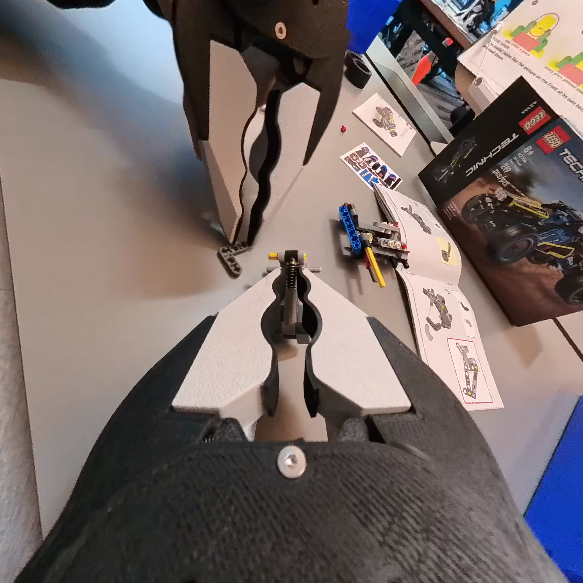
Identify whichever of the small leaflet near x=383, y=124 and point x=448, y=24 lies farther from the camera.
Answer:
Point x=448, y=24.
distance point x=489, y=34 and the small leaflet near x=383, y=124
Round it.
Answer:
19cm.
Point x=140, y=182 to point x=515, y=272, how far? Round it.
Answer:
41cm.
